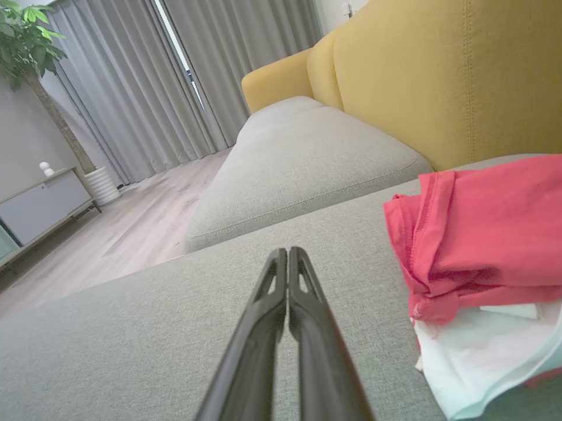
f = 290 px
Operator: How much is the distance from point (x=94, y=249) to point (x=48, y=268)? Measure in m.
Robot: About 0.34 m.
Operator: Quick one: depth of point (x=94, y=249)? Measure in m.
Robot: About 1.89 m.
Operator: closer one? point (x=541, y=162) / point (x=160, y=133)
Robot: Point (x=541, y=162).
Operator: How far away from the viewer does point (x=48, y=268) sit? Measure in m.
Robot: About 1.88 m.
